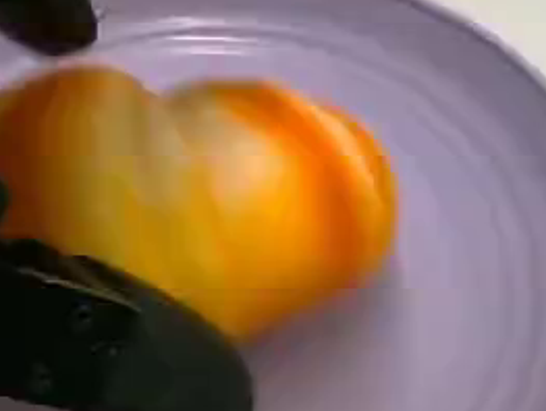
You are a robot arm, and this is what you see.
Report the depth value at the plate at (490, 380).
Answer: ~0.19 m
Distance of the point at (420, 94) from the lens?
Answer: ~0.24 m
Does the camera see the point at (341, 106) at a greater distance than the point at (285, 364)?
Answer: yes
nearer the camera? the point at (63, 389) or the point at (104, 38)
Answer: the point at (63, 389)
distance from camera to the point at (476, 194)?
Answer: ~0.22 m
